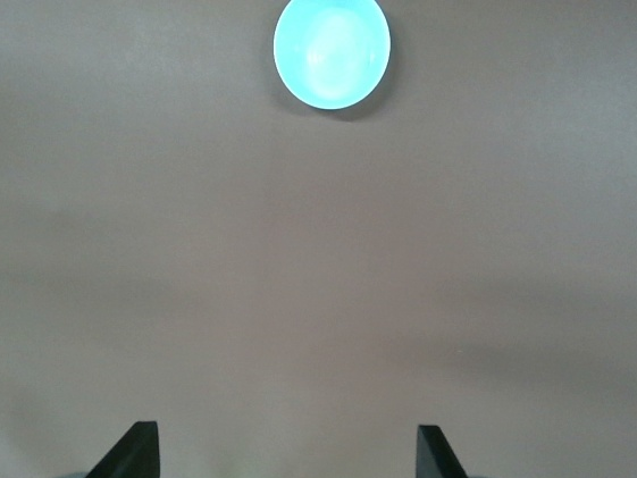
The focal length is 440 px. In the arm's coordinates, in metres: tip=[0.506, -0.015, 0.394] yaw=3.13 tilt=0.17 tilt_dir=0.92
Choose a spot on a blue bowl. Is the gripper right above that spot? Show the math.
Blue bowl: pixel (332, 50)
Spot straight below the gripper: (342, 241)
Error right in the picture ~ -0.012 m
Error up in the picture ~ 0.217 m
Picture right, in the arm's axes = (cos(yaw), sin(yaw)) = (cos(3.13), sin(3.13)) = (-1.000, 0.012)
Picture up, in the arm's axes = (-sin(yaw), cos(yaw)) = (-0.012, -1.000)
Move = error right * picture right + error up * picture up = -0.012 * (-1.000, 0.012) + 0.217 * (-0.012, -1.000) = (0.009, -0.217) m
Goal = tip + move = (0.506, -0.015) + (0.009, -0.217) = (0.515, -0.232) m
Length of the move = sqrt(0.009**2 + (-0.217)**2) = 0.217 m
Lined up (within 0.02 m)? 0.217 >= 0.02, so no
